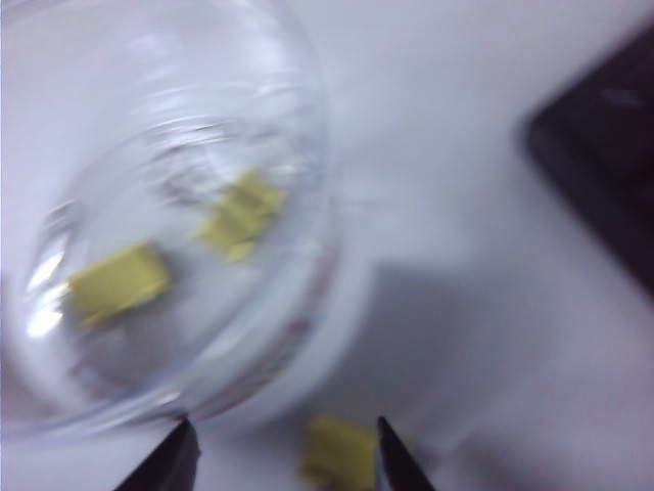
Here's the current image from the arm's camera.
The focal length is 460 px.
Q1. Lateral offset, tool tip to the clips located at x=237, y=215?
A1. Left: 2.2 centimetres.

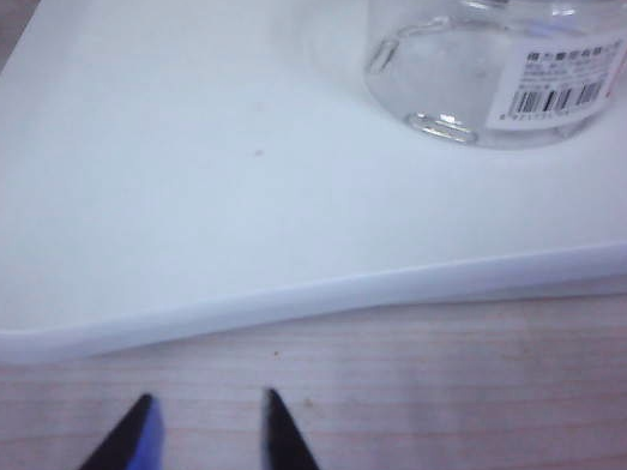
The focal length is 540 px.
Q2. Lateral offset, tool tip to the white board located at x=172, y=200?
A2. Left: 2.6 centimetres.

